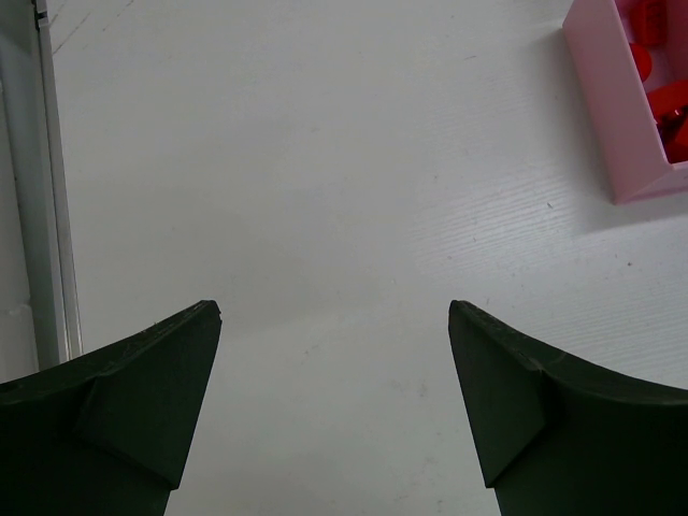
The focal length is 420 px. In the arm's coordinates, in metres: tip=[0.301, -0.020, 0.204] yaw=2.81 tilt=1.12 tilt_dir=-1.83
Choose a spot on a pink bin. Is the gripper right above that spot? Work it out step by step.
Pink bin: at (629, 118)
Where the gripper would land: (376, 338)
Error right in the image ≈ 0.183 m
Error up in the image ≈ 0.144 m
Image right, in the arm's axes = (cos(yaw), sin(yaw)) = (cos(2.81), sin(2.81)) = (-0.946, 0.326)
Image up, in the arm's axes = (-sin(yaw), cos(yaw)) = (-0.326, -0.946)
Move = error right · image right + error up · image up = 0.183 · (-0.946, 0.326) + 0.144 · (-0.326, -0.946) = (-0.220, -0.077) m
Goal = tip + move = (0.301, -0.020) + (-0.220, -0.077) = (0.081, -0.097) m
Length of the move = √((-0.220)² + (-0.077)²) = 0.233 m
Lined up (within 0.02 m)? 0.233 ≥ 0.02, so no
